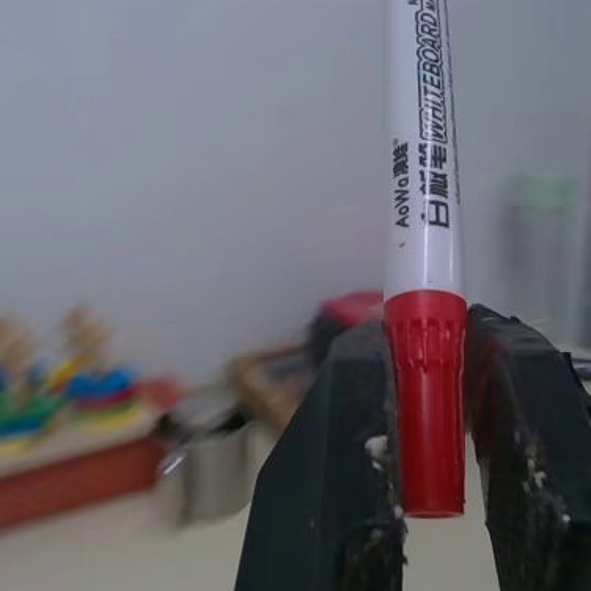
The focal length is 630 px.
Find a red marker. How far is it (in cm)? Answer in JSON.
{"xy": [425, 289], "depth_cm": 10.0}
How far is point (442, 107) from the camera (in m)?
0.120
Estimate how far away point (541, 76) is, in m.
0.869
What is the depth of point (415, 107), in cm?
11.9
